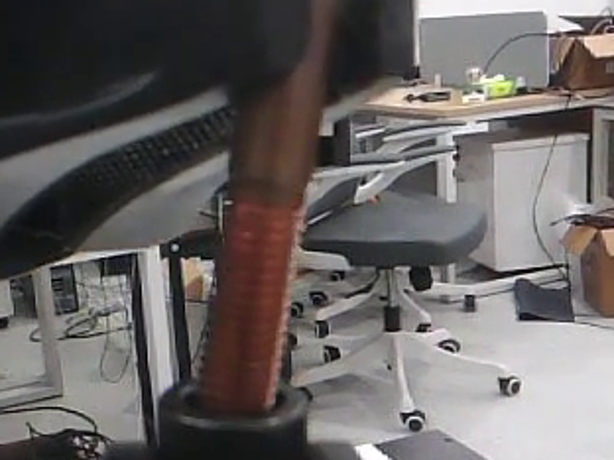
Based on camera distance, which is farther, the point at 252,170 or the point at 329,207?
the point at 329,207

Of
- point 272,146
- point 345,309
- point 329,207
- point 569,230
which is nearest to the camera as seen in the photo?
point 272,146

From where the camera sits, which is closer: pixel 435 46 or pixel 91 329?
pixel 91 329

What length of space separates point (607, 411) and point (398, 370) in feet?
1.833

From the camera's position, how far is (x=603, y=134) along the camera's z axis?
11.850ft

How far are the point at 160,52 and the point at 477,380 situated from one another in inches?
113.07

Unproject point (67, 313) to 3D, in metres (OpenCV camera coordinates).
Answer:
(-0.890, 0.311, 3.524)

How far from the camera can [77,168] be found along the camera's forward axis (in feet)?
0.399

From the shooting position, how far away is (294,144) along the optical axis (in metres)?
0.102

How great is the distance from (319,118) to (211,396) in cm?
3.3

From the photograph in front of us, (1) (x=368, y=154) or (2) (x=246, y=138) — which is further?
(1) (x=368, y=154)

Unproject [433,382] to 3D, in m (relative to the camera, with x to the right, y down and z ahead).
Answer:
(0.375, 0.454, 2.895)

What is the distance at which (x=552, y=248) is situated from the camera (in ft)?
12.135

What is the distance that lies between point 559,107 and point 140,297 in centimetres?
208.5

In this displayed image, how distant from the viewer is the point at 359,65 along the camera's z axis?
0.109 m

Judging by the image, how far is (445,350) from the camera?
296.1 cm

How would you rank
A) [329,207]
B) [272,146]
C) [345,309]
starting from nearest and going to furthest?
[272,146]
[329,207]
[345,309]

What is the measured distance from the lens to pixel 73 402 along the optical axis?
2.857 meters

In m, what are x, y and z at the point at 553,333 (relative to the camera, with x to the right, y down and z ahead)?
(0.809, 0.341, 3.255)

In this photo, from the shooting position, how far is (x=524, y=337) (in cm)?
324.9

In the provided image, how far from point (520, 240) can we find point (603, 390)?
3.275ft

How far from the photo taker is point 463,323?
3.417 metres

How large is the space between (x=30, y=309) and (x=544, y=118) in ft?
6.734
